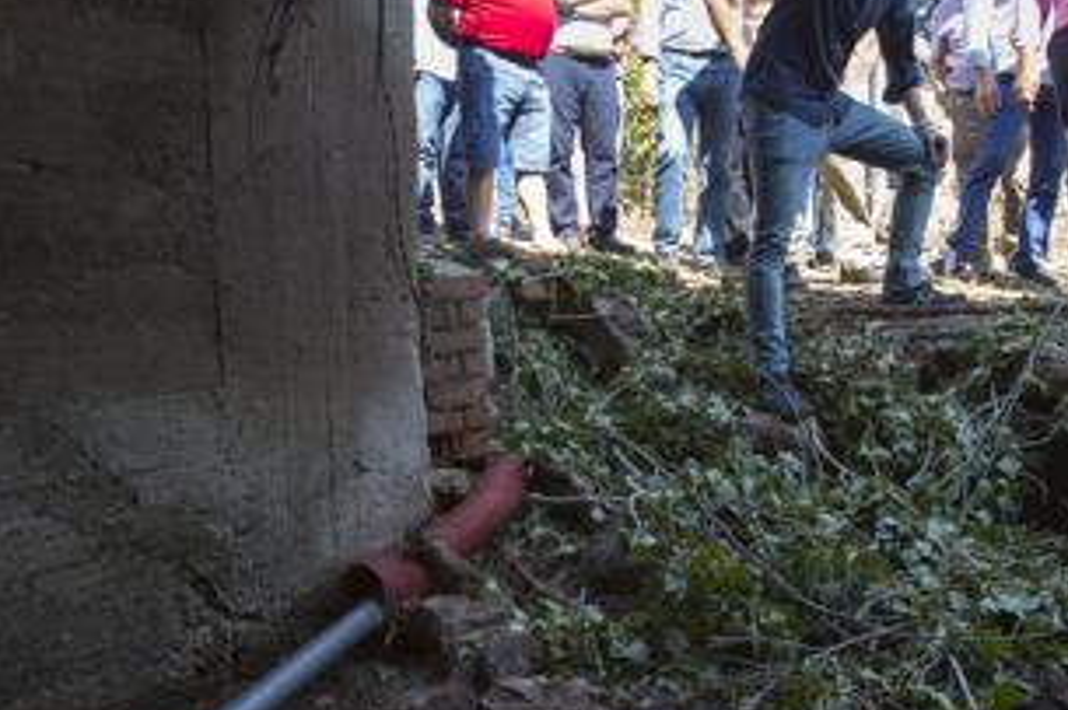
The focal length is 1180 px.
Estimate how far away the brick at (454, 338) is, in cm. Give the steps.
Edges: (423, 342), (493, 338)
True span: about 18.9 cm
Span in the image = sqrt((493 - 423)^2 + (342 - 338)^2) = 70 px
Distance = focal length * true span / span in the image = 1180 * 18.9 / 70 = 318.6 cm
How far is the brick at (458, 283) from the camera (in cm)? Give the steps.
Edges: (421, 280), (488, 285)
True span: about 18.1 cm
Span in the image = sqrt((488 - 421)^2 + (285 - 280)^2) = 67 px
Distance = focal length * true span / span in the image = 1180 * 18.1 / 67 = 318.8 cm
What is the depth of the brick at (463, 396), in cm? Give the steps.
Edges: (424, 394), (494, 393)
True span: about 18.8 cm
Span in the image = sqrt((494 - 424)^2 + (394 - 393)^2) = 70 px
Distance = focal length * true span / span in the image = 1180 * 18.8 / 70 = 316.9 cm
